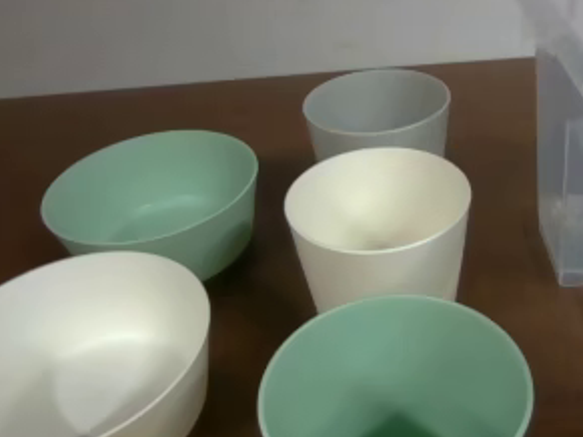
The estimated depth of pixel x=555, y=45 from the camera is 0.225 m.
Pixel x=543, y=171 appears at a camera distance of 0.313 m.
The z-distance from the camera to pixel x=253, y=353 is 0.319 m.
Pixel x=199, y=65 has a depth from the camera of 0.617 m.
